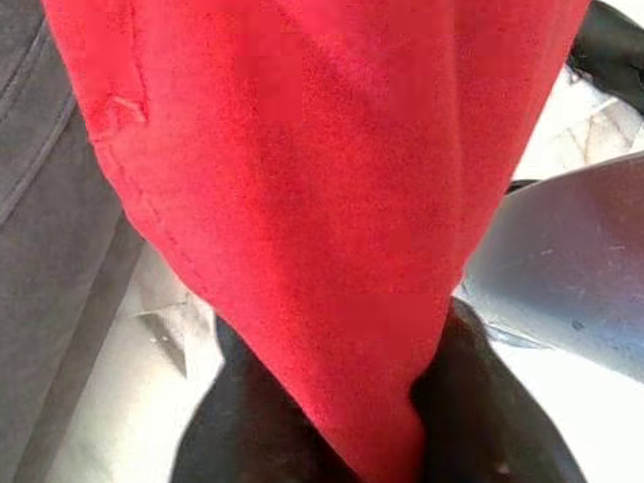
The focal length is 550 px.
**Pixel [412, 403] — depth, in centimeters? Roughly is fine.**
6 centimeters

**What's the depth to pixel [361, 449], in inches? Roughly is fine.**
2 inches

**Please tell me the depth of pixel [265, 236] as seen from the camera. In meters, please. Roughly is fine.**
0.06 meters

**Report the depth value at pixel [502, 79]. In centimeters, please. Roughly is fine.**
7 centimeters

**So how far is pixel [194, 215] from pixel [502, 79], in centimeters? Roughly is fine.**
4 centimeters

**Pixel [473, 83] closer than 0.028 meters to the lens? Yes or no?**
no

